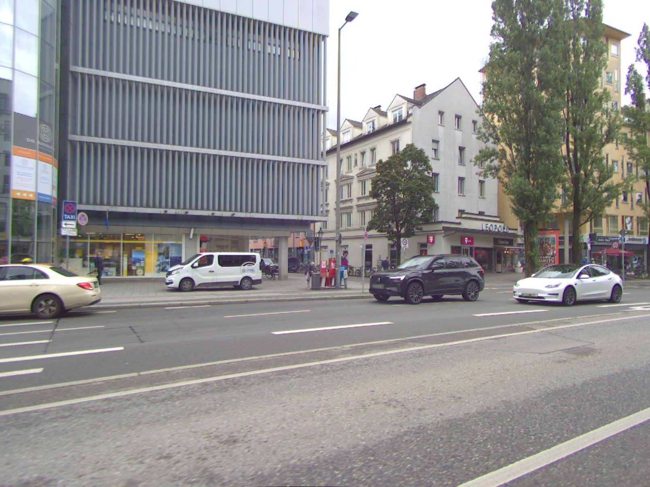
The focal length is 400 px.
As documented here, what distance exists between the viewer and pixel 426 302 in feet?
45.0

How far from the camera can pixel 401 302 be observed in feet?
45.3

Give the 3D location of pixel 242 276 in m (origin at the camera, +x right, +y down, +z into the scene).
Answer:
(-4.42, 1.68, 21.24)

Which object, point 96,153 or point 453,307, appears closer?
point 453,307

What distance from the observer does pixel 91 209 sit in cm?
2396

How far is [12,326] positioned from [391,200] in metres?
30.1

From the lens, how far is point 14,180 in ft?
57.2

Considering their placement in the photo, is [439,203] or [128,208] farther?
[439,203]

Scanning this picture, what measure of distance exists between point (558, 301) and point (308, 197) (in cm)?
1830

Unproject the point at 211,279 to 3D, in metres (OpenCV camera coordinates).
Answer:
(-5.86, 1.77, 20.25)

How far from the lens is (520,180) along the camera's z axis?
1131 inches

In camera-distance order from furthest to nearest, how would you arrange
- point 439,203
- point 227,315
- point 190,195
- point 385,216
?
point 439,203
point 385,216
point 190,195
point 227,315

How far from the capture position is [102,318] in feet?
33.3

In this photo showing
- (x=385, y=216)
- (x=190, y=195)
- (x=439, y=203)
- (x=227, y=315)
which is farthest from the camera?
(x=439, y=203)

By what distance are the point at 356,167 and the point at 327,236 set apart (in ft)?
31.2

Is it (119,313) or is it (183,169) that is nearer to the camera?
(119,313)

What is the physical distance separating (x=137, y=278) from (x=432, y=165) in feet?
97.9

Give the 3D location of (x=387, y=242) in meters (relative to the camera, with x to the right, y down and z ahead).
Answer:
(6.55, -0.05, 42.48)

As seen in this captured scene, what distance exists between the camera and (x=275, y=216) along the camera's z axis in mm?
28056

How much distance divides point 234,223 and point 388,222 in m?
19.4

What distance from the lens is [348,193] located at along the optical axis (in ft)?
156

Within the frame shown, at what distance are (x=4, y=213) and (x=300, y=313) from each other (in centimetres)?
1511

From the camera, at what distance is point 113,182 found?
24.5 m
